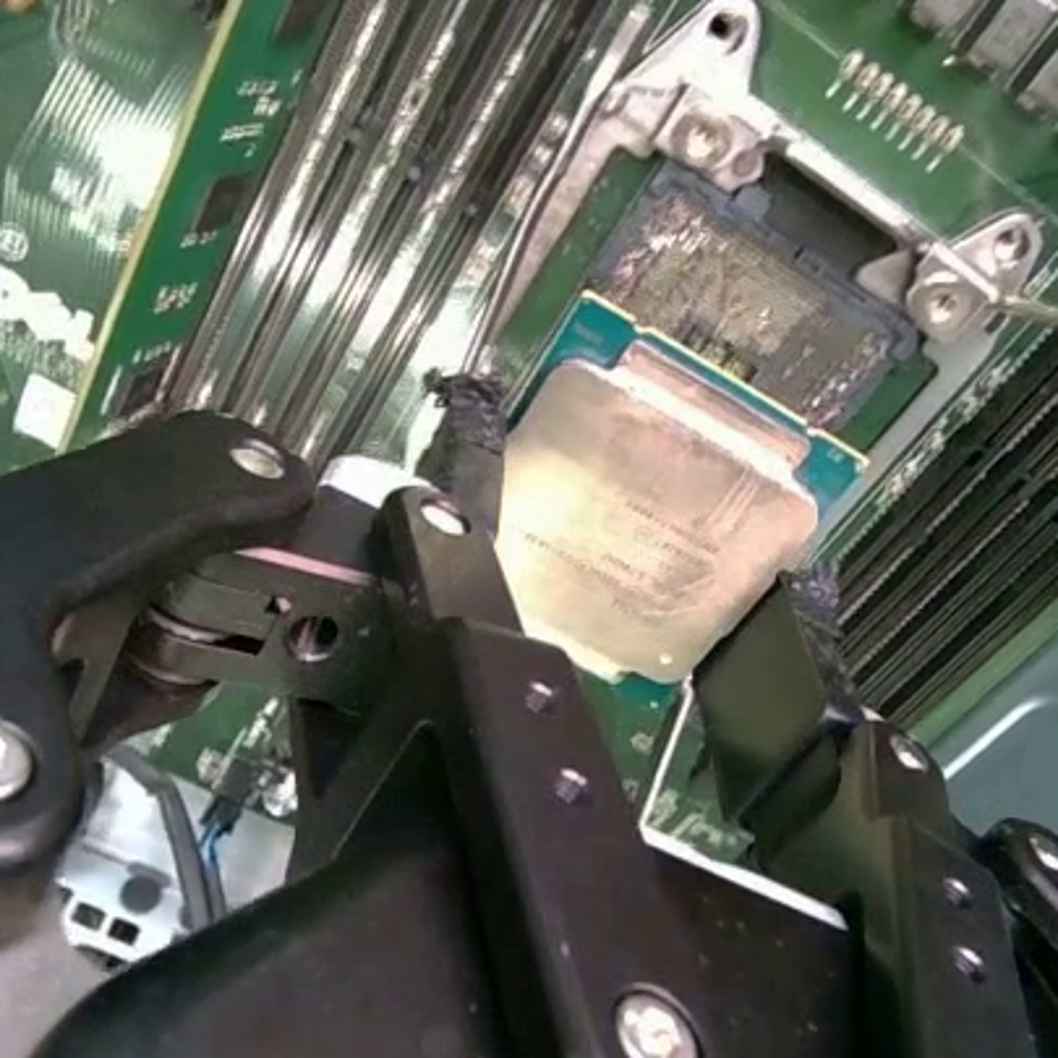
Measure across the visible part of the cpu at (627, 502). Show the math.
Physical size: about 4.3 cm
Endpoints: (509, 431), (766, 586)
Size in the image = sqrt((766 - 509)^2 + (586 - 431)^2) = 300 px
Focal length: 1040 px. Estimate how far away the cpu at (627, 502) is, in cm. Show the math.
Depth = focal length * physical size / size in the image = 1040 * 4.3 / 300 = 14.9 cm
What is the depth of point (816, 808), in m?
0.120
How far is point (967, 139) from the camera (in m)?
0.155
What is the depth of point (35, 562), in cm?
7.7
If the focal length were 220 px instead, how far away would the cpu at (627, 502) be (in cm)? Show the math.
Depth = focal length * physical size / size in the image = 220 * 4.3 / 300 = 3.2 cm
